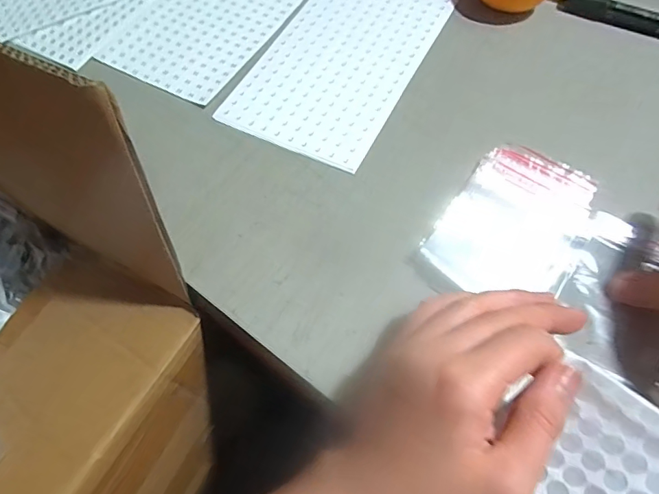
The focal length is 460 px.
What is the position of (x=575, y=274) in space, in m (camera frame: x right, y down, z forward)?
(0.159, 0.019, 0.308)

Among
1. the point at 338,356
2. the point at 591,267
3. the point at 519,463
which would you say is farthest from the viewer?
the point at 591,267

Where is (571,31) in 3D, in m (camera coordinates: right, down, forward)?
(0.211, -0.188, 0.429)

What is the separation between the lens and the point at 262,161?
34.9 cm

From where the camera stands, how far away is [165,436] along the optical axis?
333 millimetres

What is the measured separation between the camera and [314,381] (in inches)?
10.65

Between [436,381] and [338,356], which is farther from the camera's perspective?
[338,356]

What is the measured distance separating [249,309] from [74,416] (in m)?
0.143

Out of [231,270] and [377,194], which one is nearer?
[231,270]

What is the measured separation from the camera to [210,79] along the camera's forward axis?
0.389 metres

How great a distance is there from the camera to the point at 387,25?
42.5cm

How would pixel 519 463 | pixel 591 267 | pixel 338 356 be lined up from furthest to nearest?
pixel 591 267
pixel 338 356
pixel 519 463

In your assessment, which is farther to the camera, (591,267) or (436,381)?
(591,267)

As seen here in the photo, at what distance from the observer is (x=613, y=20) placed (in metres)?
0.426

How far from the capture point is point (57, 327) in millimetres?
347

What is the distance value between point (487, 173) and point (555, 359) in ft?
0.521

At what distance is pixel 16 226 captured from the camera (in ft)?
1.321

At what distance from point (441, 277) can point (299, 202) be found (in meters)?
0.112

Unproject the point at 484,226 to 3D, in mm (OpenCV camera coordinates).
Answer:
(106, -13, 323)

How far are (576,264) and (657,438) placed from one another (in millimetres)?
123

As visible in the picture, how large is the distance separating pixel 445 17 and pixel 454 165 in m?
0.163

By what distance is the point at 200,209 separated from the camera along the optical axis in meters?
0.331

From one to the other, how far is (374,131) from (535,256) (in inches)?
5.93
